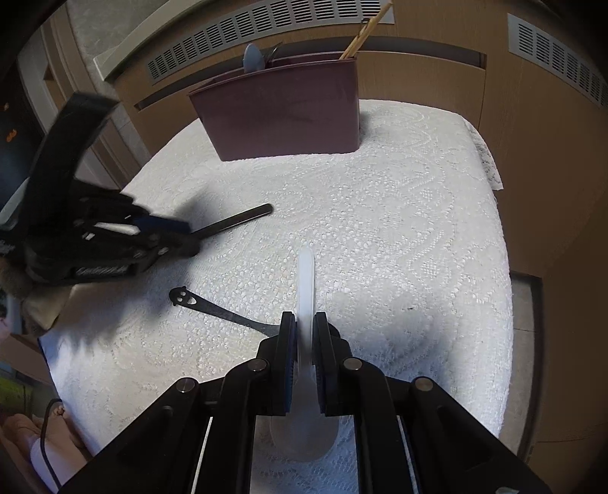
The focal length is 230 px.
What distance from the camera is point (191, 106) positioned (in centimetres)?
44.6

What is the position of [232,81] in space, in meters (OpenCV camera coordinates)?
(-0.069, -0.173, 0.175)

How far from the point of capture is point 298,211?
18.8 cm

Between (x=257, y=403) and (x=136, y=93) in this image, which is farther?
(x=136, y=93)

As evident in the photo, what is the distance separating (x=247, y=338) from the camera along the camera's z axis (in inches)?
5.29

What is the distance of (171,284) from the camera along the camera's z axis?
0.562ft

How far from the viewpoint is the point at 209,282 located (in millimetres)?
164

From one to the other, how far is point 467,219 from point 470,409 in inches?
5.45

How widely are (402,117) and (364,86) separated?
0.111m

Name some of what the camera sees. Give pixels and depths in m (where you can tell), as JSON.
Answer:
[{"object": "maroon holder", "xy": [285, 113], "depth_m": 0.201}, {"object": "lace cloth", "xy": [418, 227]}, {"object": "thin metal utensil", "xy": [213, 308], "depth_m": 0.151}, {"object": "white plastic spoon", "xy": [306, 274], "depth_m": 0.145}]

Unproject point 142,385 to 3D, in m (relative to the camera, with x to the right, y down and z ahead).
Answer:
(-0.117, 0.093, 0.122)

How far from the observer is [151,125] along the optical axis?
0.526 metres

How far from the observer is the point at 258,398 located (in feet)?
0.213

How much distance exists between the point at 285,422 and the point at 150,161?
47.4 cm

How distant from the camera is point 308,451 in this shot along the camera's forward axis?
0.089 metres

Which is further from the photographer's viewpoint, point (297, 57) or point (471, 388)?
point (297, 57)

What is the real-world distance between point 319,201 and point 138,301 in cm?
18.2
